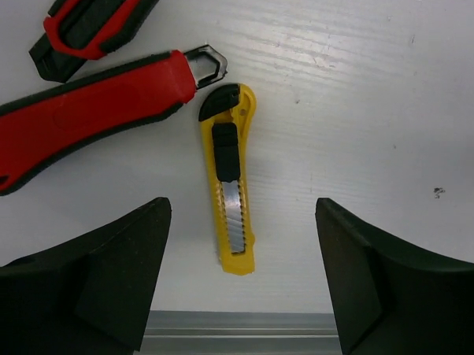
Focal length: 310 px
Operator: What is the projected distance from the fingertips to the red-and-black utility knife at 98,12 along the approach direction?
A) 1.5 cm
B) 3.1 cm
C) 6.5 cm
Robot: C)
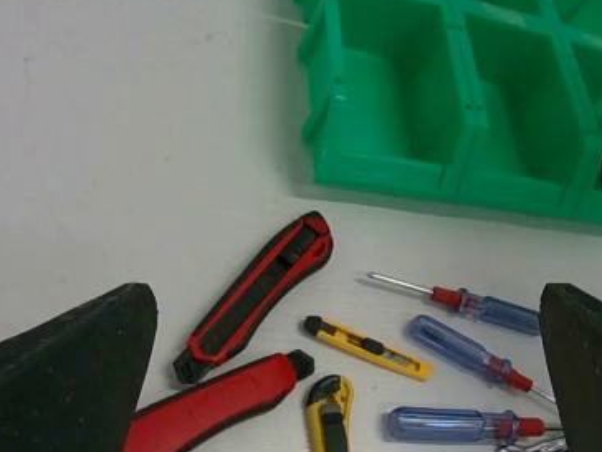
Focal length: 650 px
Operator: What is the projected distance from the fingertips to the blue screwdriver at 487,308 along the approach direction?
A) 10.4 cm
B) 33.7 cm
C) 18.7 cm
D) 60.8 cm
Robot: C)
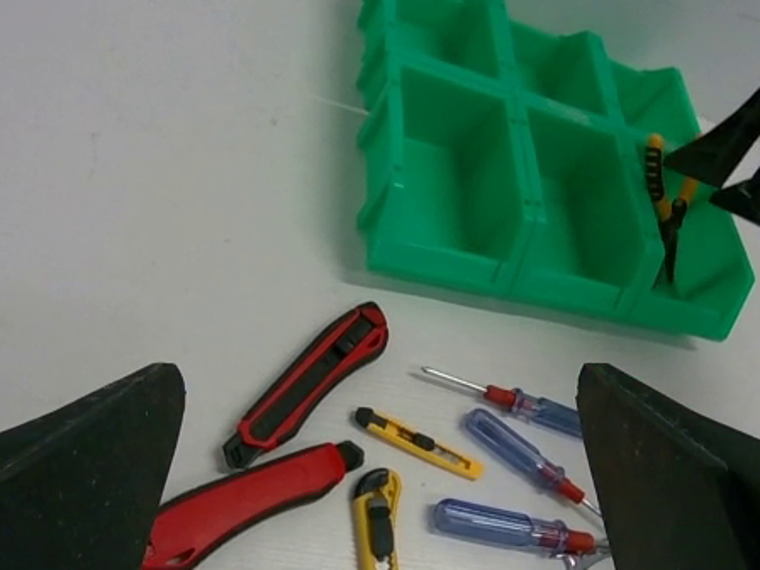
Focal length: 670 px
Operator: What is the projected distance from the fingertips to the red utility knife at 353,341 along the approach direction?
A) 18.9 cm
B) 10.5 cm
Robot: A)
